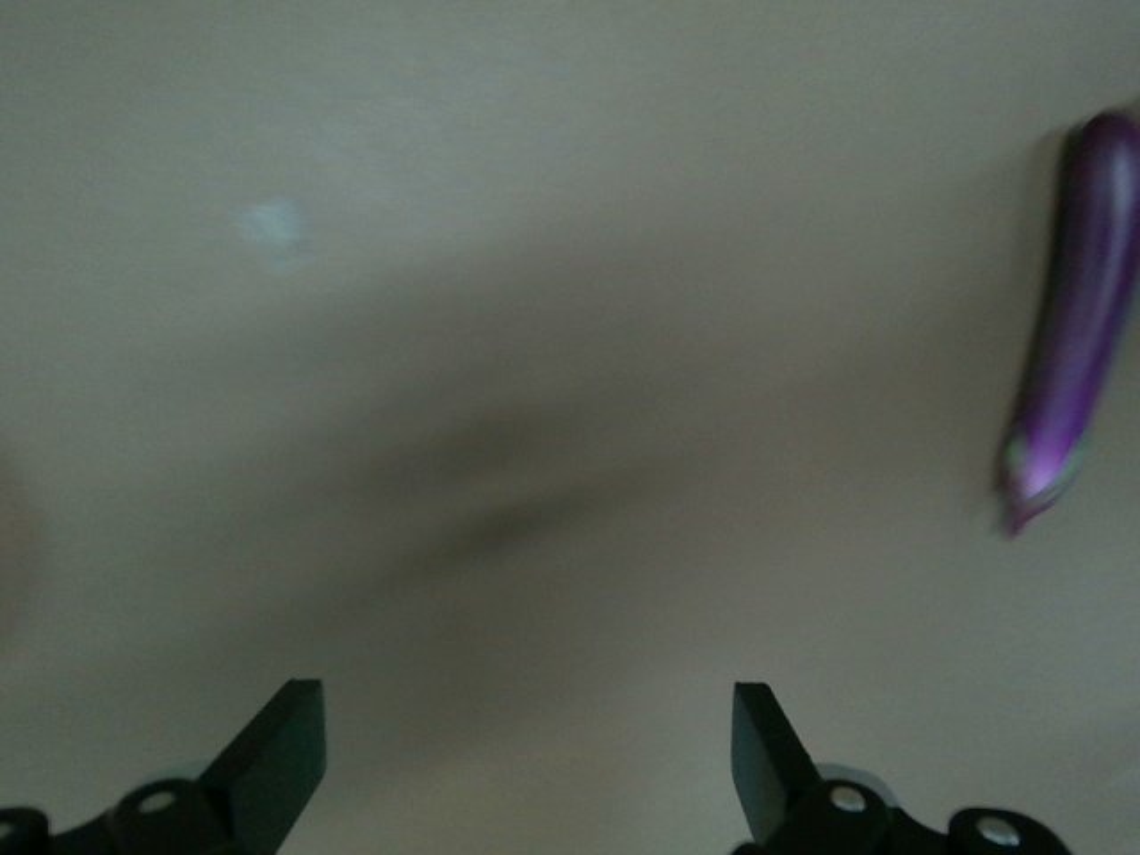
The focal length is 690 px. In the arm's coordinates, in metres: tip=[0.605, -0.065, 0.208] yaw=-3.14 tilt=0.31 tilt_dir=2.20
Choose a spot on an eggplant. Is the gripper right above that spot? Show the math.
Eggplant: at (1094, 266)
Spot straight below the gripper: (479, 424)
Gap right in the image ≈ 0.335 m
Gap up in the image ≈ 0.071 m
Image right, in the arm's axes = (cos(yaw), sin(yaw)) = (cos(-3.14), sin(-3.14)) = (-1.000, -0.002)
Image up, in the arm's axes = (-sin(yaw), cos(yaw)) = (0.002, -1.000)
Move = gap right * image right + gap up * image up = 0.335 * (-1.000, -0.002) + 0.071 * (0.002, -1.000) = (-0.335, -0.072) m
Target = tip + move = (0.605, -0.065) + (-0.335, -0.072) = (0.270, -0.137) m
Length of the move = sqrt((-0.335)^2 + (-0.072)^2) = 0.343 m
Lined up (within 0.02 m)? 0.343 >= 0.02, so no
